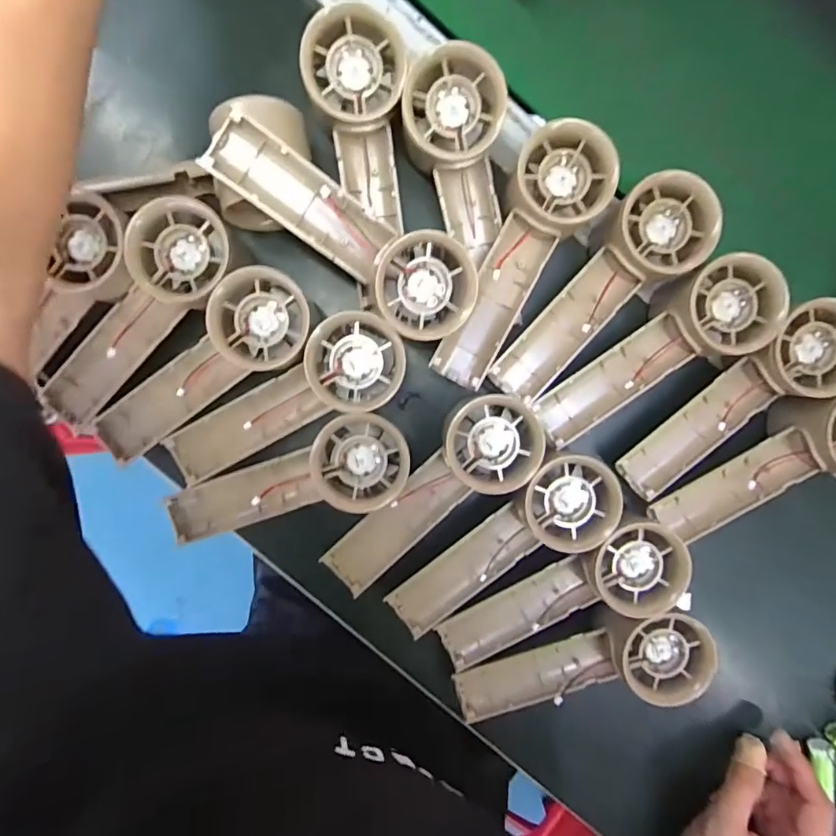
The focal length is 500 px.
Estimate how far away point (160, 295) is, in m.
0.286
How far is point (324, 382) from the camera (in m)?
0.286
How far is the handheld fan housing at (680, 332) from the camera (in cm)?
30.3
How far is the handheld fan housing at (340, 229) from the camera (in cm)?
28.1
